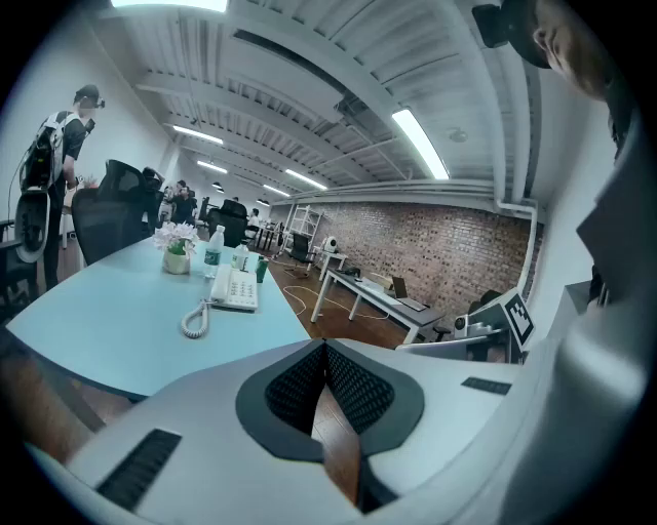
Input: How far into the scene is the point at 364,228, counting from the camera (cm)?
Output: 374.9 cm
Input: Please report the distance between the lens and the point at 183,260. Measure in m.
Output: 0.489 m
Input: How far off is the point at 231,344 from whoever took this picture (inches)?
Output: 12.8 in
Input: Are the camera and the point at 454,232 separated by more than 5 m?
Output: No
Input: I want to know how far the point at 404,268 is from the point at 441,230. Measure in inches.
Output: 38.3 in
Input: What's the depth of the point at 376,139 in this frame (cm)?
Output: 195.6 cm
